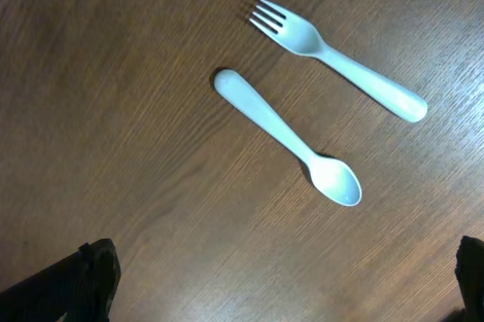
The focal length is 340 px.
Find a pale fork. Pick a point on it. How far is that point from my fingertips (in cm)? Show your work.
Where the fingertips would meet: pixel (278, 258), depth ≈ 9.5 cm
Pale fork: pixel (287, 28), depth ≈ 25.0 cm
Ahead = object depth − fingertip depth = 25.0 − 9.5 = 15.5 cm
Right of the fingertips ≈ 0.7 cm
Down from the fingertips ≈ -11.5 cm
Total distance = √(ahead² + right² + down²) = √(15.5² + 0.7² + (-11.5)²) = 19.3 cm
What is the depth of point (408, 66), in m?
0.27
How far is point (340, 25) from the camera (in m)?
0.25
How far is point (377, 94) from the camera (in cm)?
26.8
